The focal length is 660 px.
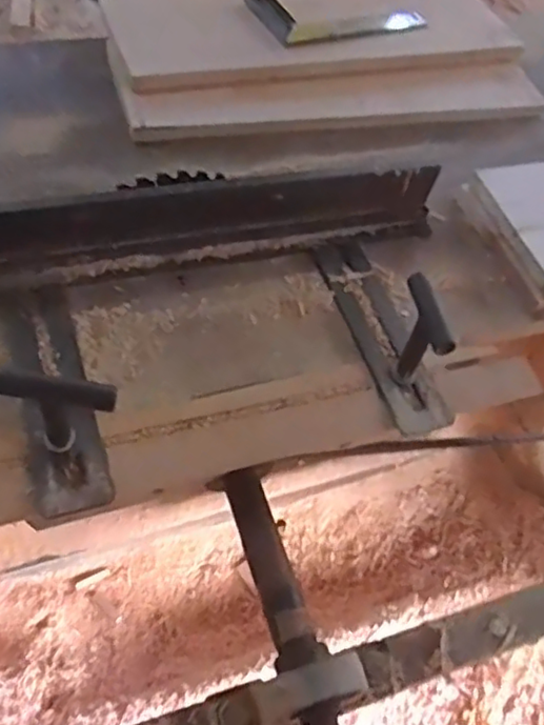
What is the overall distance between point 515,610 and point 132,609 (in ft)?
2.638

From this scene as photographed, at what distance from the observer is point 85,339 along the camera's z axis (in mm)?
653

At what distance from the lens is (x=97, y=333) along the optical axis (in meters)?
0.659

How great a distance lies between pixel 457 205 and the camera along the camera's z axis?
2.794 ft

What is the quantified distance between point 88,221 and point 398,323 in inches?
13.44

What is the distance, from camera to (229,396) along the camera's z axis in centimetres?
64.4

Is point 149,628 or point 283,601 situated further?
point 149,628

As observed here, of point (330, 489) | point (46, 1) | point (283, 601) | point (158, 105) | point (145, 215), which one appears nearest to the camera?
point (283, 601)

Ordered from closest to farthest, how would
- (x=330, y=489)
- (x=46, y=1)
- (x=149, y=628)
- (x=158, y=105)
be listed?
1. (x=158, y=105)
2. (x=149, y=628)
3. (x=330, y=489)
4. (x=46, y=1)

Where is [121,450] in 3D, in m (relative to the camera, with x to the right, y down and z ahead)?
(-0.136, 0.080, 0.593)

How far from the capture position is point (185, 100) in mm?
856

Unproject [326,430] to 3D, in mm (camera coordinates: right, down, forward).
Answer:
(53, 67, 651)

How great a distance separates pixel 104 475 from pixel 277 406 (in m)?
0.178

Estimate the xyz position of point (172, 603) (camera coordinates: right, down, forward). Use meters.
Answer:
(-0.195, 0.470, 1.277)

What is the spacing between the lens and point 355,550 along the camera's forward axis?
1.367 m

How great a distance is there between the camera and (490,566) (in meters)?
1.292

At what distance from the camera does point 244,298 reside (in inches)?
28.09

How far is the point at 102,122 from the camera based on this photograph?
829mm

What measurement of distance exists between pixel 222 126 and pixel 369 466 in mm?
798

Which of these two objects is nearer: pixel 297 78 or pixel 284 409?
pixel 284 409

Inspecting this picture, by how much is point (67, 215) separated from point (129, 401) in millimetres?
198

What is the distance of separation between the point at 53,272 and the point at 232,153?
304 millimetres

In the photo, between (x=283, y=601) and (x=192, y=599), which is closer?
(x=283, y=601)
